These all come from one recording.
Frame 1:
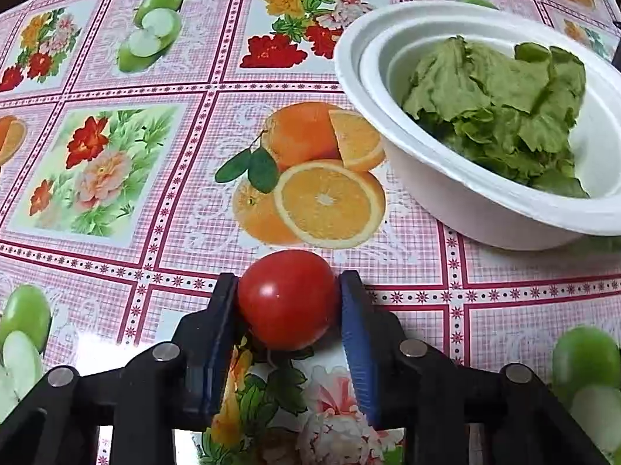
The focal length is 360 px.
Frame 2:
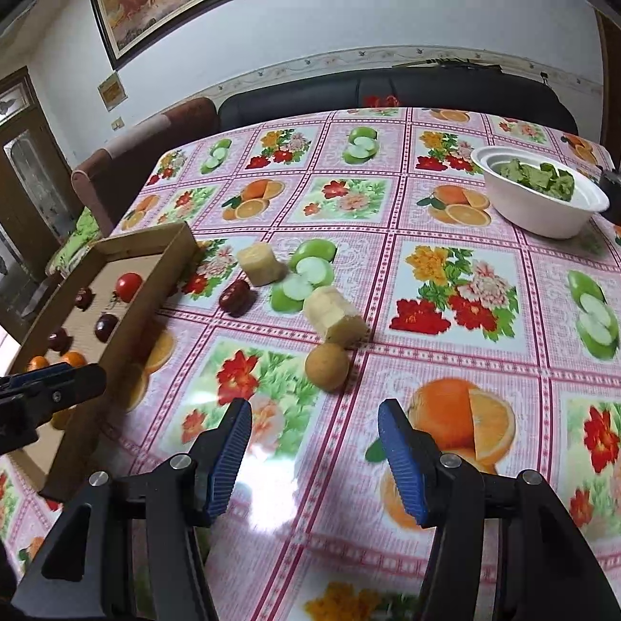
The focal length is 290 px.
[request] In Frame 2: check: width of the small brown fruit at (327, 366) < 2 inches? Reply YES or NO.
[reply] YES
